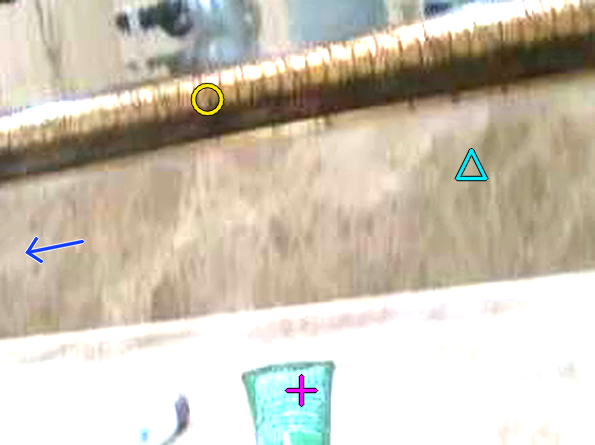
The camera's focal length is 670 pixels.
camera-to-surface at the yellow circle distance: 598 mm
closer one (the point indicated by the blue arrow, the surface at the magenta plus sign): the surface at the magenta plus sign
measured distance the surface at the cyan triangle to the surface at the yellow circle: 232 mm
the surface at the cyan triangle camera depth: 572 mm
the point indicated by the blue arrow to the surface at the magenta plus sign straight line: 538 mm
